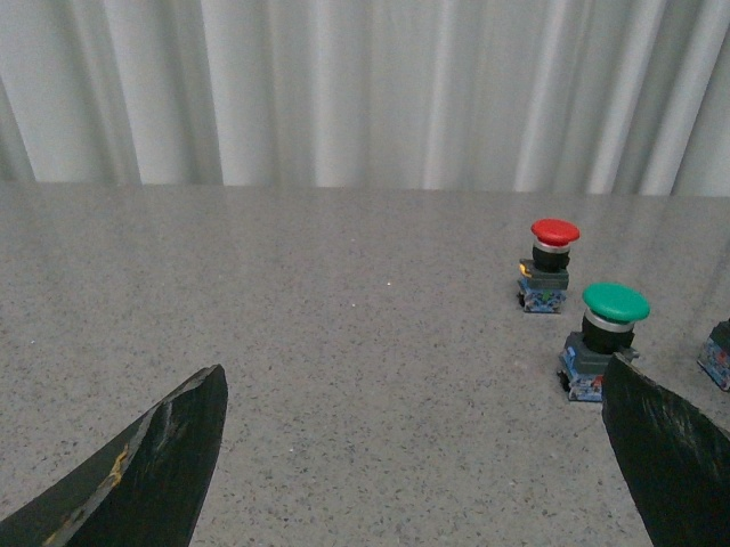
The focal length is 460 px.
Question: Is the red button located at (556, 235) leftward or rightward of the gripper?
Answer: right

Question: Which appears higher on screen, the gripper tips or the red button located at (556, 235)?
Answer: the red button located at (556, 235)

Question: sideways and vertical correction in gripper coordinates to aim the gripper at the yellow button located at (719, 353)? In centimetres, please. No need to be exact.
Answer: right 25, then down 14

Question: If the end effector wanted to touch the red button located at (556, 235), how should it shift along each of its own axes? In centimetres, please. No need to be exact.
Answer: right 14, then down 8, then forward 25

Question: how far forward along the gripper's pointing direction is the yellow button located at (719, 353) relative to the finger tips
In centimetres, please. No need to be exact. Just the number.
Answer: 18

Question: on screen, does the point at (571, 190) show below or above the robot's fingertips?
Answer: above

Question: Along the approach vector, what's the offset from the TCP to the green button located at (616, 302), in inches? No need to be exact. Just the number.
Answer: 6

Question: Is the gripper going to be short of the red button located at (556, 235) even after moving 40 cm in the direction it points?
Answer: no

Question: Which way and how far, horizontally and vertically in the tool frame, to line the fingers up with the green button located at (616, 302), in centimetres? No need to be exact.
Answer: right 15, then down 9

